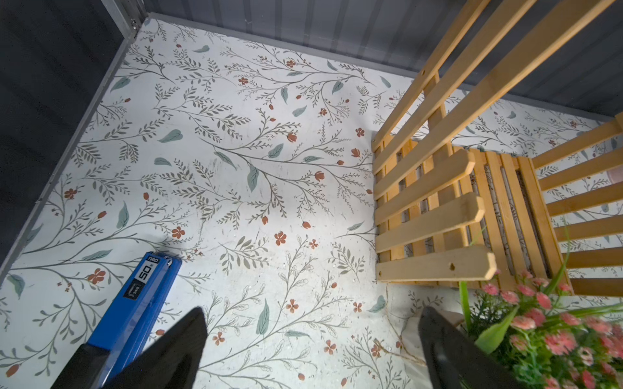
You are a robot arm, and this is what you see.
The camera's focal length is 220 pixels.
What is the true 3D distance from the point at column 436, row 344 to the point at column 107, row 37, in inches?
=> Going straight from the point at column 436, row 344 to the point at column 107, row 37 covers 22.9 inches.
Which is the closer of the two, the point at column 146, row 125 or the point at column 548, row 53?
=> Of the point at column 146, row 125 and the point at column 548, row 53, nearest the camera position is the point at column 548, row 53.
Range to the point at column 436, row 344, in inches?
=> The estimated depth of the point at column 436, row 344 from the camera is 3.2 inches.
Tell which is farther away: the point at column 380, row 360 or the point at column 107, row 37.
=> Of the point at column 380, row 360 and the point at column 107, row 37, the camera is farther from the point at column 107, row 37.
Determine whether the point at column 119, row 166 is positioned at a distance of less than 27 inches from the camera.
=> Yes
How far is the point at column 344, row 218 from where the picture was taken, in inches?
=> In this image, the depth of the point at column 344, row 218 is roughly 12.4 inches.
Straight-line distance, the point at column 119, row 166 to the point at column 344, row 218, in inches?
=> distance from the point at column 119, row 166 to the point at column 344, row 218 is roughly 12.2 inches
